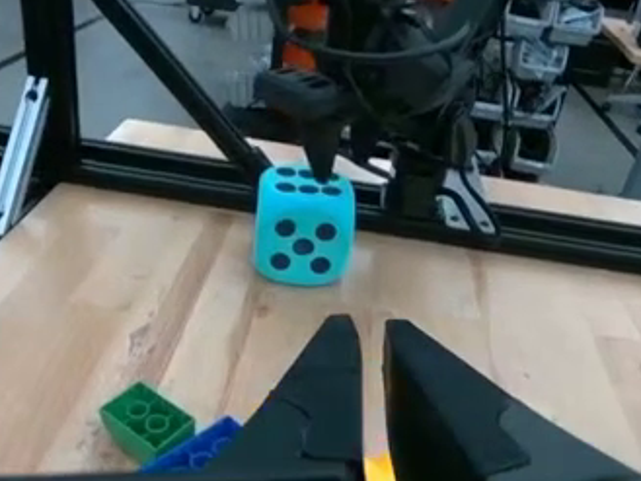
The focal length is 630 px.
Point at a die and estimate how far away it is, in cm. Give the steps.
Location: (304, 230)
Edges: (257, 222), (354, 228)
Span in pixels = sqrt((354 - 257)^2 + (228 - 222)^2) = 97 px
Physical span: about 7.9 cm
Depth = focal length * physical span / span in pixels = 630 * 7.9 / 97 = 51.3 cm
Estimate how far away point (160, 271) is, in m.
0.528
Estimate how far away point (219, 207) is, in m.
0.634
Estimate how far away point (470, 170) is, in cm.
72.7
